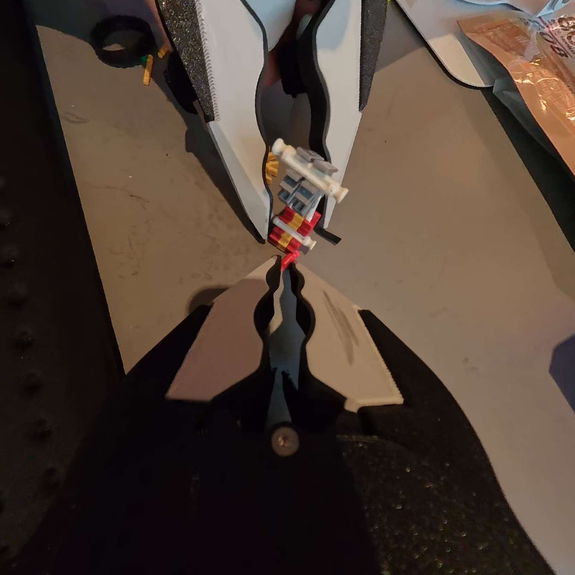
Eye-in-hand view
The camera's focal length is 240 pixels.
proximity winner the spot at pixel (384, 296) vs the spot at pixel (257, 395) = the spot at pixel (257, 395)
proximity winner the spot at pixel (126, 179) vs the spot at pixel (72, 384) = the spot at pixel (72, 384)
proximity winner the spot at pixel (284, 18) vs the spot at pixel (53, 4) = the spot at pixel (284, 18)
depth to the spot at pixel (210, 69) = 3.8in
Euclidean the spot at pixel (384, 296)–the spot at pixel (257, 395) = 4.4in
